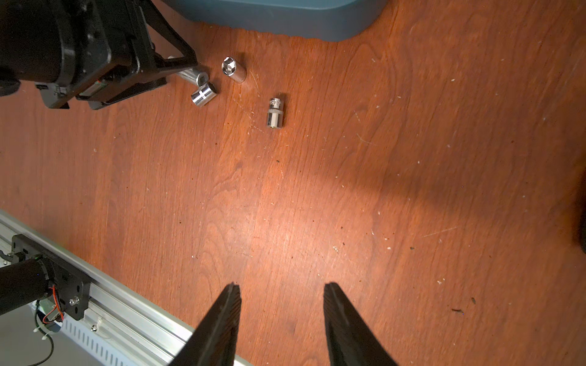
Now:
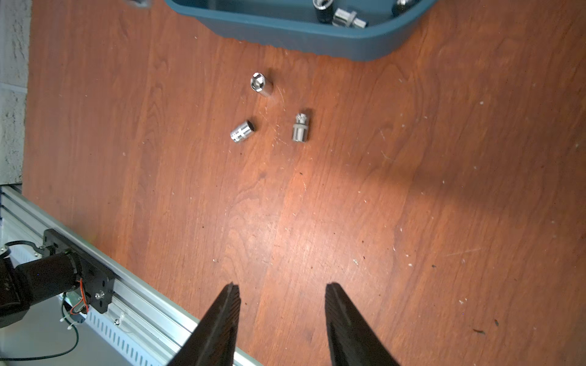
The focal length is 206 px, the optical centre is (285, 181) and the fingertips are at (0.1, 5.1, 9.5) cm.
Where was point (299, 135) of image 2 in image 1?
[273, 120]
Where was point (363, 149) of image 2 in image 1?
[339, 133]
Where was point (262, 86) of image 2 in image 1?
[234, 71]
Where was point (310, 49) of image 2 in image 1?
[281, 29]
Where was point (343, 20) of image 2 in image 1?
out of view
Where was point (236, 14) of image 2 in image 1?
out of view
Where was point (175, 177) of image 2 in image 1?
[149, 172]
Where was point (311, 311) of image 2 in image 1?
[293, 302]
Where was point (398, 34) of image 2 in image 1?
[366, 8]
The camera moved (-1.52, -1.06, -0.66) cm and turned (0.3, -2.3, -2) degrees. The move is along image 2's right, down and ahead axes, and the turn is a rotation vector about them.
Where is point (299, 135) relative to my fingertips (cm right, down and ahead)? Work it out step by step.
In image 1: (273, 120)
Lens distortion: small
Corrected for the turn = (273, 120) rotated by (-0.3, 2.3, 2) degrees = (283, 121)
Parallax in x = 283 − 299 = -16 px
Pixels from centre = 283 − 285 = -2 px
Depth = (focal length × move right − pixels from centre × move ahead) ÷ parallax = (206 × (-1.52) − (-2) × (-0.66)) ÷ (-16) = (-313.12 − 1.32) ÷ (-16) = -314.44 ÷ (-16) = 19.7 cm
Right of the camera ≈ 1.3 cm
Down from the camera ≈ -4.1 cm
From the fingertips = (right, down, depth) − fingertips = (1.3, -4.1, 19.7) − (0.1, 5.1, 9.5) = (1.2, -9.2, 10.2) cm
If I closed now, would that point be between the fingertips? no
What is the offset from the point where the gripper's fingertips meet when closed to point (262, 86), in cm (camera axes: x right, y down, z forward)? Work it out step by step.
In image 1: (234, 71)
Lens distortion: small
Corrected for the turn = (234, 71) rotated by (-0.3, 2.3, 2) degrees = (247, 72)
Parallax in x = 247 − 262 = -15 px
Pixels from centre = 247 − 285 = -38 px
Depth = (focal length × move right − pixels from centre × move ahead) ÷ parallax = (206 × (-1.52) − (-38) × (-0.66)) ÷ (-15) = (-313.12 − 25.08) ÷ (-15) = -338.2 ÷ (-15) = 22.5 cm
Right of the camera ≈ -2.5 cm
Down from the camera ≈ -9.7 cm
From the fingertips = (right, down, depth) − fingertips = (-2.5, -9.7, 22.5) − (0.1, 5.1, 9.5) = (-2.6, -14.8, 13.0) cm
If I closed now, would that point be between the fingertips? no
